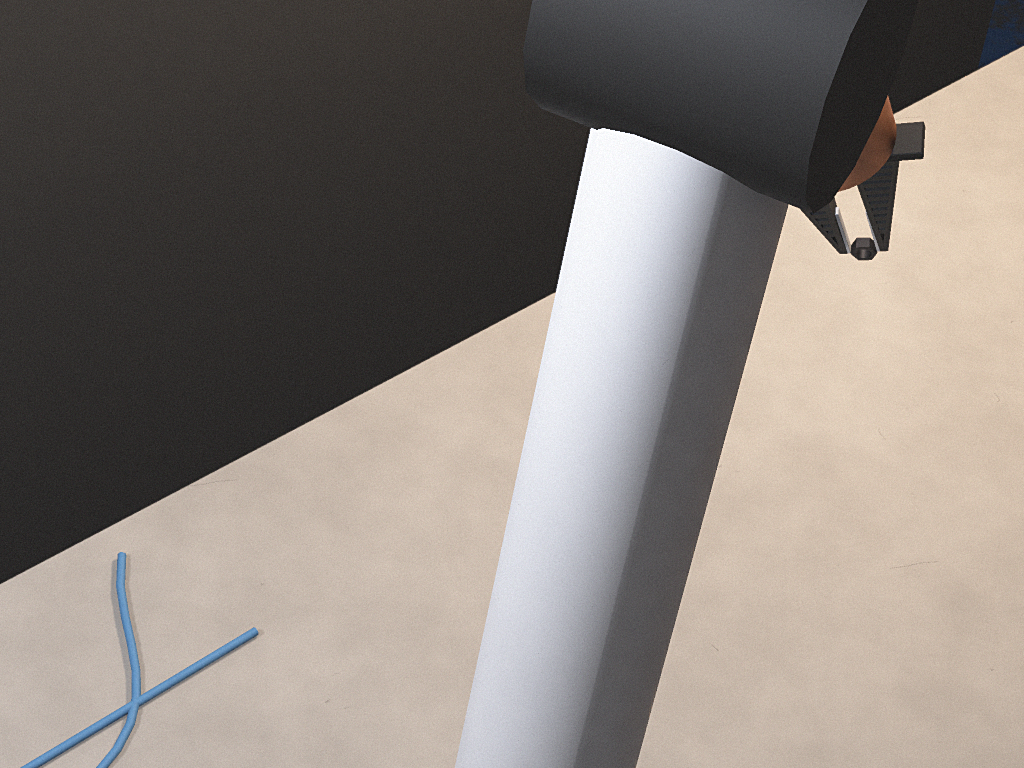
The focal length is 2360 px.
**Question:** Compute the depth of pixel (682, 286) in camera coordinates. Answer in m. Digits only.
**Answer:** 0.90

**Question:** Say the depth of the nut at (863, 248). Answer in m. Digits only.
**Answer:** 1.31

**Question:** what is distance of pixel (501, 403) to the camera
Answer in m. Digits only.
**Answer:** 1.57

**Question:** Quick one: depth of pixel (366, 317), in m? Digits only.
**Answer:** 1.97

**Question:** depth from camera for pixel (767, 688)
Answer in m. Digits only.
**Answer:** 1.41

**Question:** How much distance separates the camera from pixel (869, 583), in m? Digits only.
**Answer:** 1.48

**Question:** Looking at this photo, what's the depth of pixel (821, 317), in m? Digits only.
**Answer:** 1.64

